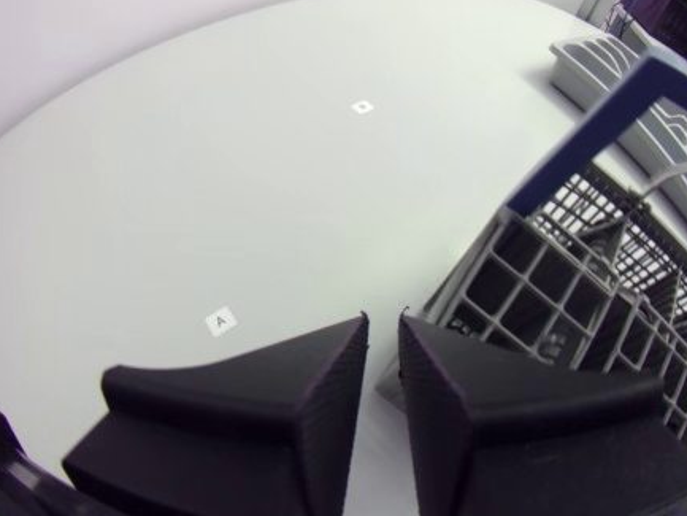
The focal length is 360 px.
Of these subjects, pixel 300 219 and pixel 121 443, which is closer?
pixel 121 443

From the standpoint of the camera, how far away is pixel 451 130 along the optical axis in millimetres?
323

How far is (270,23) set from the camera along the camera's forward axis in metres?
0.394

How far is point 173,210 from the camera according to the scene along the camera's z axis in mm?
259

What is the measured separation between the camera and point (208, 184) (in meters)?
0.272

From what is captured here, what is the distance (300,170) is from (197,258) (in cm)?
10.8

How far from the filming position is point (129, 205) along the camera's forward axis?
258mm

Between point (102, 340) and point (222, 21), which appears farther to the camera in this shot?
point (222, 21)

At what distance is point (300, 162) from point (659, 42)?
135.7 centimetres

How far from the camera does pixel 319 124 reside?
310 millimetres

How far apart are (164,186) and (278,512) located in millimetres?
287

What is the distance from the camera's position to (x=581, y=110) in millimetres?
377

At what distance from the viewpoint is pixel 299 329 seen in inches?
9.01

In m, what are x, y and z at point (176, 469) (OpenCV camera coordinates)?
(-0.023, 0.028, 0.038)

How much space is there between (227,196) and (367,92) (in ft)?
0.587

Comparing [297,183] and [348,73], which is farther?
[348,73]

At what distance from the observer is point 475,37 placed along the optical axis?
1.399ft

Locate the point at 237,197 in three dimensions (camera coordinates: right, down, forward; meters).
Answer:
(-0.083, -0.045, 0.269)

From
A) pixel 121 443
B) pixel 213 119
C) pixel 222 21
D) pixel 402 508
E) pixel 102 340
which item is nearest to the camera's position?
pixel 121 443

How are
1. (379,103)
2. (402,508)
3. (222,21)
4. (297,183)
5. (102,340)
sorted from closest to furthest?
(402,508)
(102,340)
(297,183)
(379,103)
(222,21)

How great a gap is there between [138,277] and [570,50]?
0.572m

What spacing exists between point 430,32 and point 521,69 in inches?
5.40

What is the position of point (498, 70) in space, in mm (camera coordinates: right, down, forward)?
(199, -243, 390)
